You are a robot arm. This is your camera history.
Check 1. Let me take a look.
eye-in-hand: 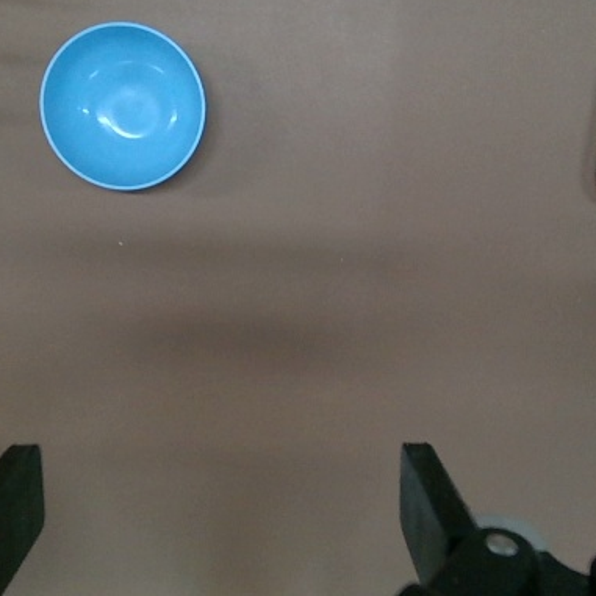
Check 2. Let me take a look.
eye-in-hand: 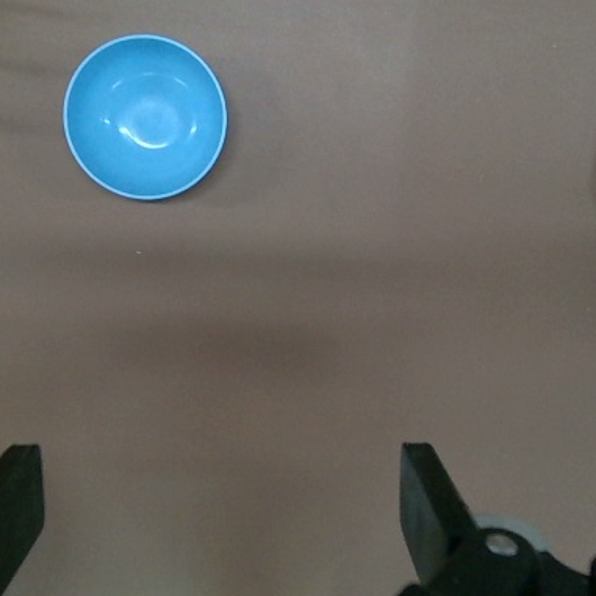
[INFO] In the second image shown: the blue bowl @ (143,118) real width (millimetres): 136
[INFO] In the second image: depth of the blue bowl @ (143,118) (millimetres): 541
